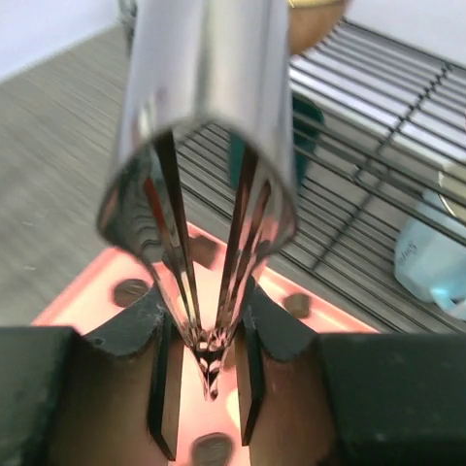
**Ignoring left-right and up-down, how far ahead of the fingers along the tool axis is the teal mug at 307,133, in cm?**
21.3 cm more.

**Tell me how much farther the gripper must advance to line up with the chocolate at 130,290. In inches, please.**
4.0 in more.

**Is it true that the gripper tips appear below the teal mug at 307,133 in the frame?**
Yes.

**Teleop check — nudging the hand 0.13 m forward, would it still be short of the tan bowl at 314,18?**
Yes

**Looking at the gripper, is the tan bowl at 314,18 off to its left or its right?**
The tan bowl at 314,18? right.

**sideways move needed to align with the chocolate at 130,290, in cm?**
For the chocolate at 130,290: 7.7 cm left.

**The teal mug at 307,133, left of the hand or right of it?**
Should be right.

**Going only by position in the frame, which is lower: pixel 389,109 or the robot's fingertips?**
In the frame, the robot's fingertips appear lower than pixel 389,109.

